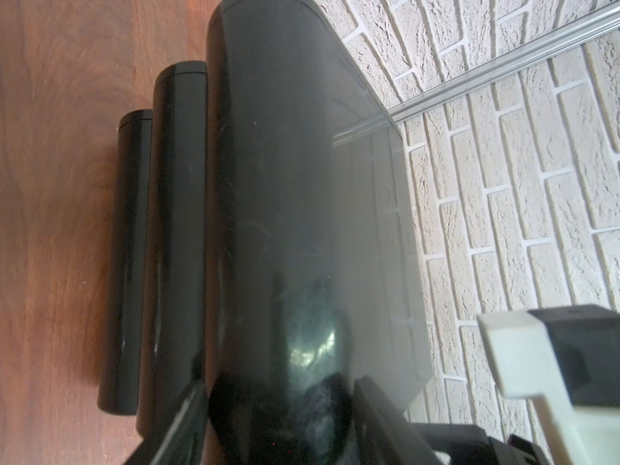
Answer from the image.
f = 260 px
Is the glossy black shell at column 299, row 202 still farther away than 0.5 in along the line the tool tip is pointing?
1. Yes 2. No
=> 1. Yes
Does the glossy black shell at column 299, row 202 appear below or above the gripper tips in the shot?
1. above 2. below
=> 1. above
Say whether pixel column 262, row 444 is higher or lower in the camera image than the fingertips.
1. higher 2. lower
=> 2. lower
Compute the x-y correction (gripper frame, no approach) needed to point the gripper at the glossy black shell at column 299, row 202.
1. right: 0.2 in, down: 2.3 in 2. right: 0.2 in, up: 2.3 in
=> 2. right: 0.2 in, up: 2.3 in
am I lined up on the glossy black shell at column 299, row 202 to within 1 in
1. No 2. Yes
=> 1. No
